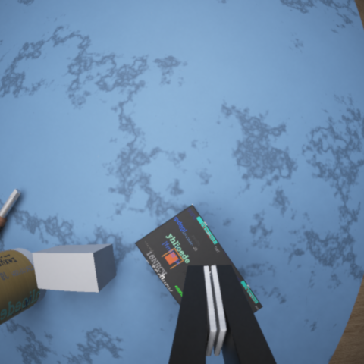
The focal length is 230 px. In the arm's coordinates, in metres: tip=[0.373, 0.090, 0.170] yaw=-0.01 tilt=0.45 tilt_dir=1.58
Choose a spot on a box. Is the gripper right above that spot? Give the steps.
Box: at (185, 249)
Spot straight below the gripper: (197, 247)
Gap right in the picture ≈ -0.008 m
Gap up in the picture ≈ -0.002 m
Picture right, in the arm's axes = (cos(yaw), sin(yaw)) = (cos(-0.01), sin(-0.01)) = (1.000, -0.010)
Picture up, in the arm's axes = (-sin(yaw), cos(yaw)) = (0.010, 1.000)
Move = gap right * picture right + gap up * picture up = -0.008 * (1.000, -0.010) + (-0.002) * (0.010, 1.000) = (-0.008, -0.002) m
Target = tip + move = (0.373, 0.090) + (-0.008, -0.002) = (0.365, 0.088) m
Distance to move = sqrt((-0.008)^2 + (-0.002)^2) = 0.008 m
Lined up (within 0.02 m)? 0.008 < 0.02, so yes
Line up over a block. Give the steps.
Block: at (75, 267)
Spot straight below the gripper: (197, 247)
Gap right in the picture ≈ -0.097 m
Gap up in the picture ≈ -0.023 m
Picture right, in the arm's axes = (cos(yaw), sin(yaw)) = (cos(-0.01), sin(-0.01)) = (1.000, -0.010)
Picture up, in the arm's axes = (-sin(yaw), cos(yaw)) = (0.010, 1.000)
Move = gap right * picture right + gap up * picture up = -0.097 * (1.000, -0.010) + (-0.023) * (0.010, 1.000) = (-0.097, -0.022) m
Target = tip + move = (0.373, 0.090) + (-0.097, -0.022) = (0.276, 0.068) m
Distance to move = sqrt((-0.097)^2 + (-0.022)^2) = 0.099 m
Already lined up (within 0.02 m)? 0.099 >= 0.02, so no
